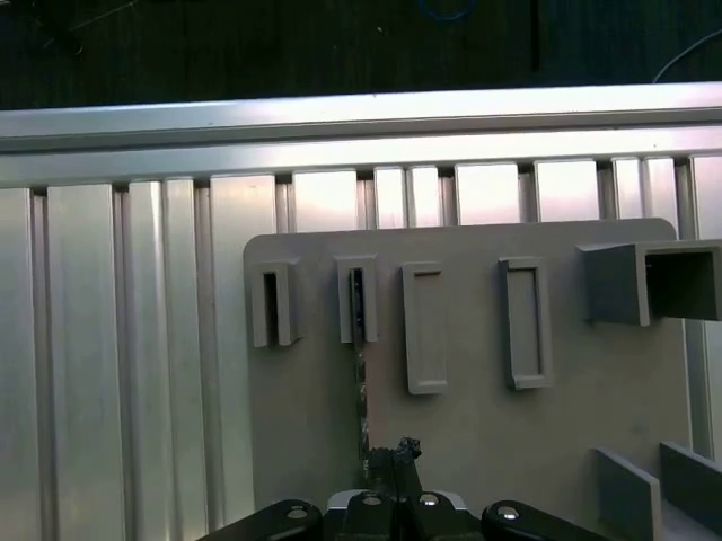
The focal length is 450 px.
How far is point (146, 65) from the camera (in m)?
1.029
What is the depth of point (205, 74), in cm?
102.9
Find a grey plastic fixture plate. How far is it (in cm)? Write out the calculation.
Pixel: (510, 417)
Edges: (250, 392), (684, 373)
Span in pixels = √((684 − 250)² + (392 − 373)²) = 434 px
True span ≈ 20.7 cm
Depth = focal length × true span ÷ span in pixels = 450 × 20.7 ÷ 434 = 21.5 cm
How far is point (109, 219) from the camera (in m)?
0.213
